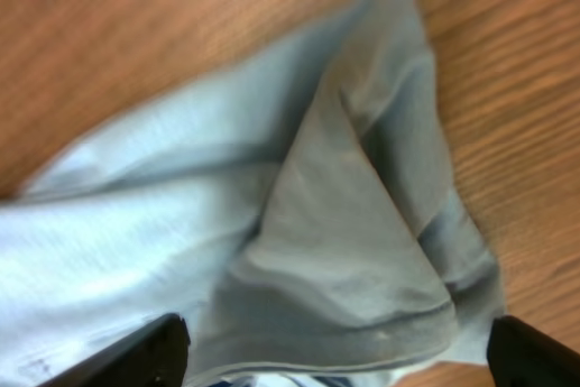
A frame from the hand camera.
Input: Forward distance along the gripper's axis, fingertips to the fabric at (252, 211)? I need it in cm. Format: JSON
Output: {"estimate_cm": 7.8}
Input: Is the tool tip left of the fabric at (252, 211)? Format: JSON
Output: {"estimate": false}
